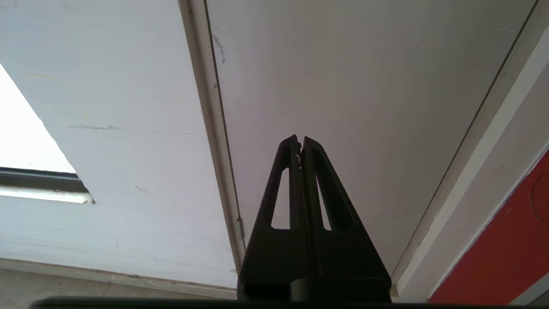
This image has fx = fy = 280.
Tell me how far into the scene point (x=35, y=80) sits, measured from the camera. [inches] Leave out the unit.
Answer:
22.3
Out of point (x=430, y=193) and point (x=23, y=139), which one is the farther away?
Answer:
point (x=23, y=139)
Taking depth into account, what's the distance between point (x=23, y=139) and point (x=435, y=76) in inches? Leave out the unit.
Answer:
42.3
